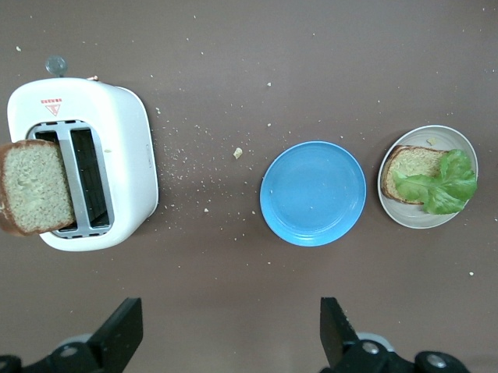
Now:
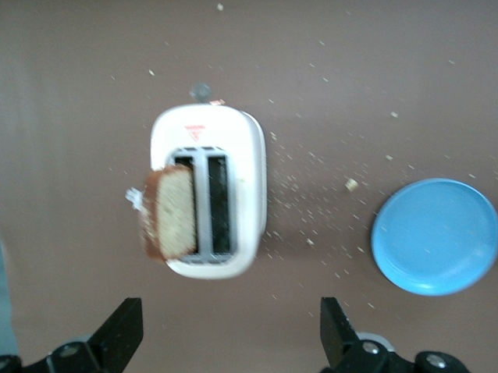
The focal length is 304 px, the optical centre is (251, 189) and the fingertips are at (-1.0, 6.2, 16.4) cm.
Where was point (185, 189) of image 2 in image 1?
[48, 163]
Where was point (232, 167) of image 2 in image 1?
[97, 138]
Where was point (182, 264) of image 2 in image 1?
[58, 238]
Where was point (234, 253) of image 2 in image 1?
[113, 222]
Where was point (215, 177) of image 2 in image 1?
[84, 150]
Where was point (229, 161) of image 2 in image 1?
[94, 133]
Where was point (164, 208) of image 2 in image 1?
[16, 181]
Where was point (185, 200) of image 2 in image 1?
[49, 174]
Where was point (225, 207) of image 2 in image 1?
[99, 179]
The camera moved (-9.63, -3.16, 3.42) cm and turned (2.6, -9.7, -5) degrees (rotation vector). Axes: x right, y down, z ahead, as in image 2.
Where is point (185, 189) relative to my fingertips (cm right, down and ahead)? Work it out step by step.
Same point in image 1: (48, 163)
Lens distortion: small
Corrected for the turn = (48, 163) rotated by (-2.6, 9.7, 5) degrees = (118, 165)
Parallax in x = 118 - 185 = -67 px
Pixels from centre = 118 - 251 = -133 px
Depth = (focal length * move right - pixels from centre * move ahead) / parallax = (304 * (-9.63) - (-133) * 3.42) / (-67) = (-2927.52 - (-454.86)) / (-67) = -2472.66 / (-67) = 36.9 cm
Right of the camera = (x - centre x) * depth / focal length = (185 - 251) * 36.9 / 304 = -8.0 cm
Down from the camera = (y - centre y) * depth / focal length = (189 - 189) * 36.9 / 304 = 0.0 cm
Offset = (right, down, depth) - fingertips = (-8.0, 0.0, 36.9) - (-1.0, 6.2, 16.4) = (-7.0, -6.2, 20.5) cm
Between the fingers? no
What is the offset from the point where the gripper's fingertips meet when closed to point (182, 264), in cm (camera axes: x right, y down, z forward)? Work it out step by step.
Same point in image 1: (58, 238)
Lens distortion: small
Corrected for the turn = (58, 238) rotated by (-2.6, 9.7, 5) degrees = (119, 234)
Parallax in x = 119 - 182 = -63 px
Pixels from centre = 119 - 251 = -132 px
Depth = (focal length * move right - pixels from centre * move ahead) / parallax = (304 * (-9.63) - (-132) * 3.42) / (-63) = (-2927.52 - (-451.44)) / (-63) = -2476.08 / (-63) = 39.3 cm
Right of the camera ≈ -9.1 cm
Down from the camera ≈ 9.7 cm
Offset = (right, down, depth) - fingertips = (-9.1, 9.7, 39.3) - (-1.0, 6.2, 16.4) = (-8.1, 3.5, 22.9) cm
Between the fingers? no
